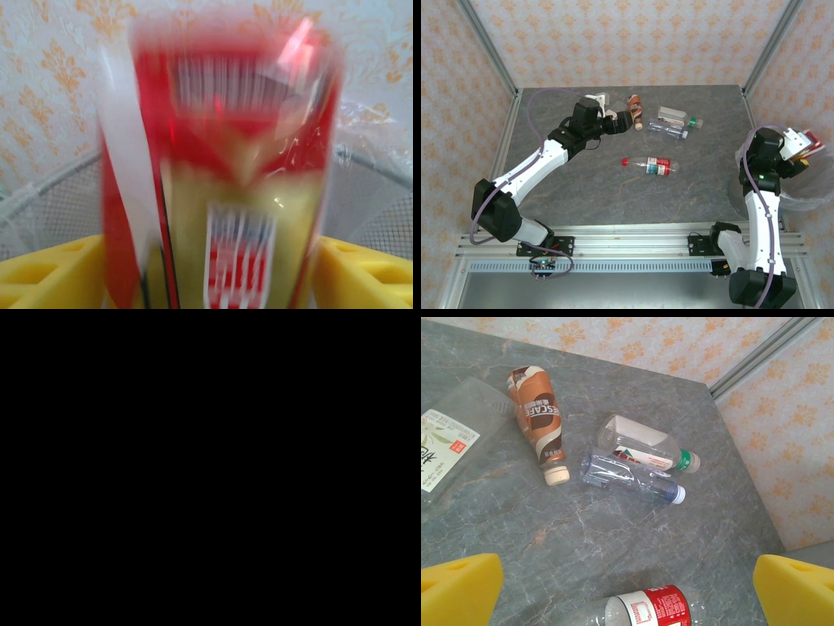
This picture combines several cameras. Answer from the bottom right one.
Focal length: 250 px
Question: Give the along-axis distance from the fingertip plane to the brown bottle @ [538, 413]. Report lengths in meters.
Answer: 0.262

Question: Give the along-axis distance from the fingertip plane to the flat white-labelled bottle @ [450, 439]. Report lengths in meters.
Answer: 0.181

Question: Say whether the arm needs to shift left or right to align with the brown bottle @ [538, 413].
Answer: left

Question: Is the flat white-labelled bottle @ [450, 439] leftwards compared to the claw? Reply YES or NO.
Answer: YES.

